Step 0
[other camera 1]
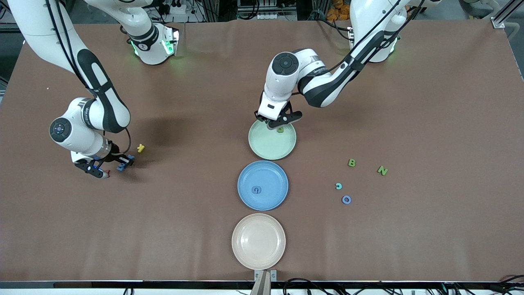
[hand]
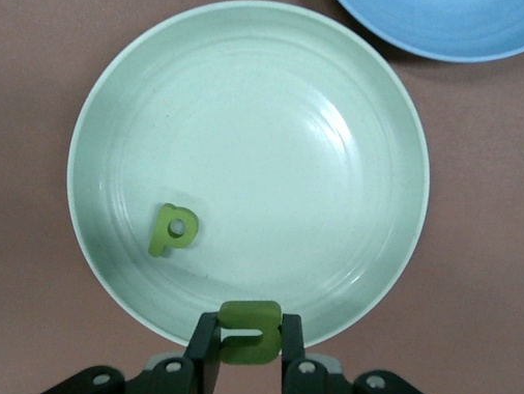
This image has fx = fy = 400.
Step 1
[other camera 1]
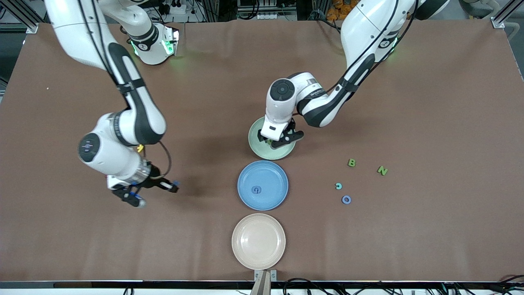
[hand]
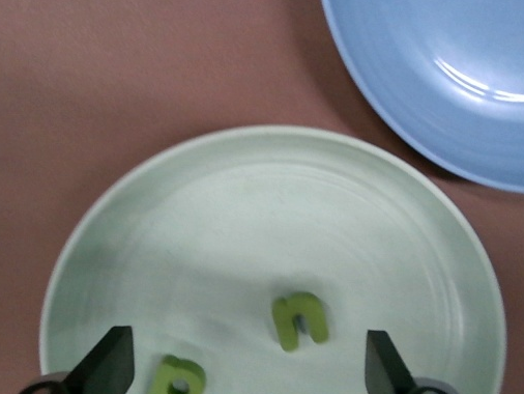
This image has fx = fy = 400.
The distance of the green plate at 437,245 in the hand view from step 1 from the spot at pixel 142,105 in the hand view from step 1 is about 146 mm.
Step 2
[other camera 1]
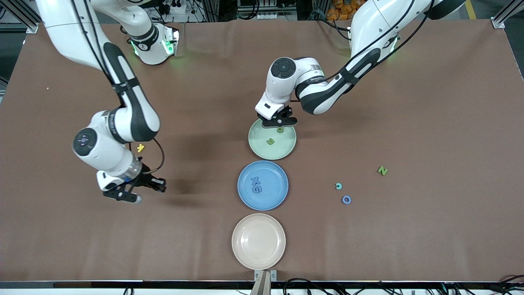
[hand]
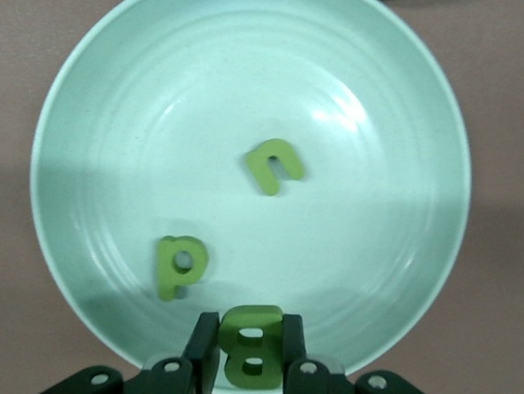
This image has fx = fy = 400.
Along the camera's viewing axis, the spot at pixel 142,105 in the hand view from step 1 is 181 mm out.
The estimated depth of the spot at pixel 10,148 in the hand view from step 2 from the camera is 200 mm.
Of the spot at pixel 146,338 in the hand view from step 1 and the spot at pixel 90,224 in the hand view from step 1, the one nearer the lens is the spot at pixel 90,224 in the hand view from step 1.
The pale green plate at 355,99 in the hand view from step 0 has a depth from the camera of 231 mm.
